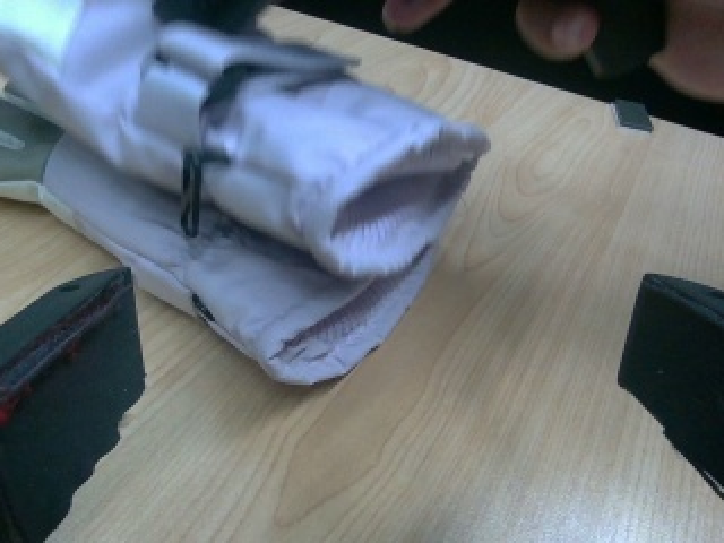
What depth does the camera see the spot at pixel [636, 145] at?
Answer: 32.4 centimeters
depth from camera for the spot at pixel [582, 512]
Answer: 14.1 centimeters
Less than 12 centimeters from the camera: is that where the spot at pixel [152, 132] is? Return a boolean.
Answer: False
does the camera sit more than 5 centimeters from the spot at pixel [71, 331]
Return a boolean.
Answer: True
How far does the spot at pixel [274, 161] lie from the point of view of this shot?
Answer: 13.0 centimeters
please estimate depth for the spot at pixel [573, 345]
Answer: 18.9 centimeters
